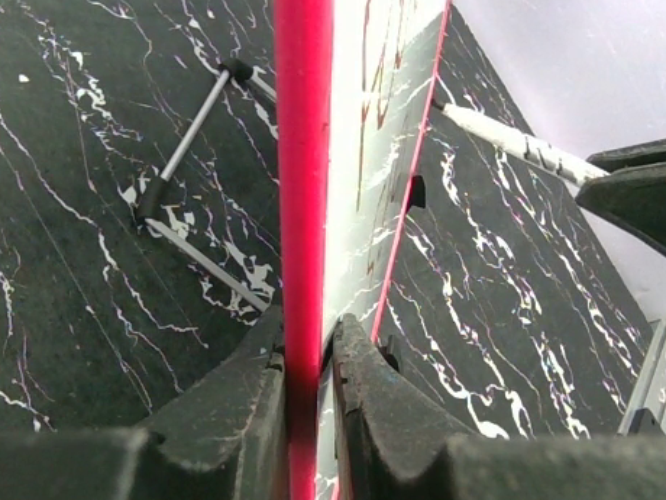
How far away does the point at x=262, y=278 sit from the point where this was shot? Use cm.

About 34.5 centimeters

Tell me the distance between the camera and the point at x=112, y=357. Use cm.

About 26.6 centimeters

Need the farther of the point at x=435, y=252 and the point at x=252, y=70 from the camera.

The point at x=435, y=252

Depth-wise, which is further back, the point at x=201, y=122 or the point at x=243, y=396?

The point at x=201, y=122

